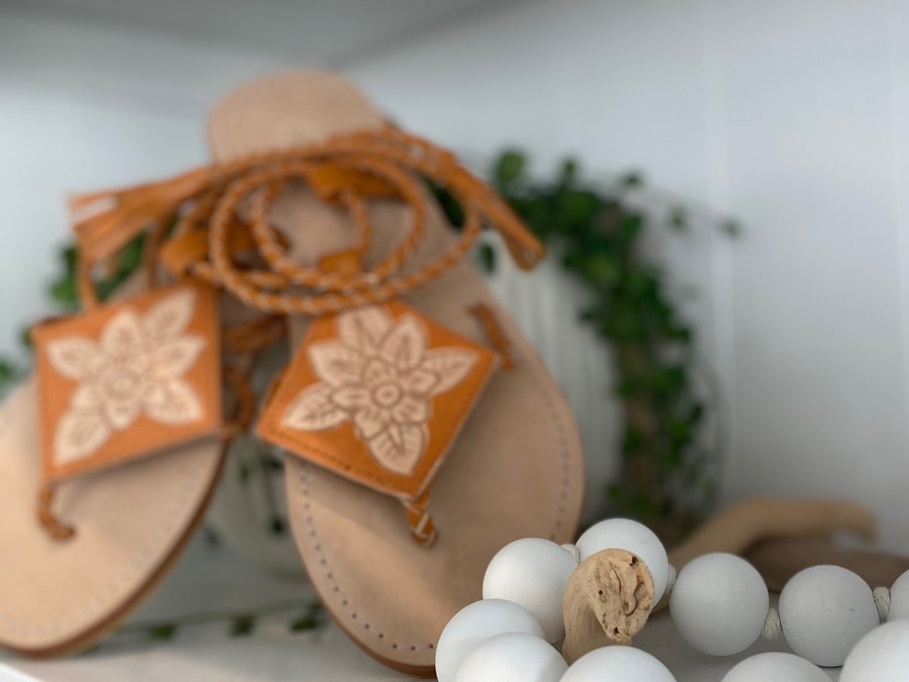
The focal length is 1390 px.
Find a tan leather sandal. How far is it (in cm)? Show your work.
Position in the image: (398, 378)
Edge pixels: (334, 78), (430, 673)
Size in the image = √((430 - 334)² + (673 - 78)²) = 603 px
True size ≈ 21.1 cm
Depth = focal length × true size / size in the image = 1390 × 21.1 / 603 = 48.6 cm
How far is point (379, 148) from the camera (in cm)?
54.7
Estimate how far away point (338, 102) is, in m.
0.61
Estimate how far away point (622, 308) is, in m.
0.72
